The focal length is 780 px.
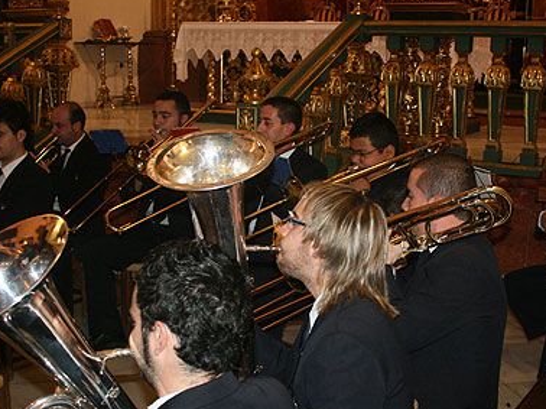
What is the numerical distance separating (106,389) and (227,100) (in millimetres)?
8396

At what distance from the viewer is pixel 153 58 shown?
12.1m

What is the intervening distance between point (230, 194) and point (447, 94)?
438 cm

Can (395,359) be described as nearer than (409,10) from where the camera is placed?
Yes

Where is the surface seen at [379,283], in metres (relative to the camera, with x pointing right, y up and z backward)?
(0.32, -0.24, -2.37)

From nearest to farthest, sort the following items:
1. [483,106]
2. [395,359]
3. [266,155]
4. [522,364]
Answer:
[395,359] < [266,155] < [522,364] < [483,106]

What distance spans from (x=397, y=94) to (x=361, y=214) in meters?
3.46

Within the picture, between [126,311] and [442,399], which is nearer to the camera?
[442,399]

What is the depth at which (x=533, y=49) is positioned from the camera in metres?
5.05

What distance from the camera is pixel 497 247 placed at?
544cm

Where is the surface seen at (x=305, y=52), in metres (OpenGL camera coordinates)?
(0.37, 1.73, -8.99)

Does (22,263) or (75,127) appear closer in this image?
(22,263)

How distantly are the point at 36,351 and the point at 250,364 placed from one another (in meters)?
0.71

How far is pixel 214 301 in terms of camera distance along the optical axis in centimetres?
180

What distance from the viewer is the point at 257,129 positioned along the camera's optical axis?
495 cm

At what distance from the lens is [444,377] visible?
2.89m

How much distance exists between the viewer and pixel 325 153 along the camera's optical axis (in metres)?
5.74

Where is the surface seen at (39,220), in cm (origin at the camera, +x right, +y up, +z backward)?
(-68, -5, -230)

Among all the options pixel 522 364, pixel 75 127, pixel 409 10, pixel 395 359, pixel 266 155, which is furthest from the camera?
pixel 409 10

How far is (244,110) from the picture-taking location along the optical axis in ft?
17.2

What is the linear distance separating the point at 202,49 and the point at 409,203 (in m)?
6.74

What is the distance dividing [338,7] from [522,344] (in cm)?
745

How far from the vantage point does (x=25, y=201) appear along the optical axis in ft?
15.6
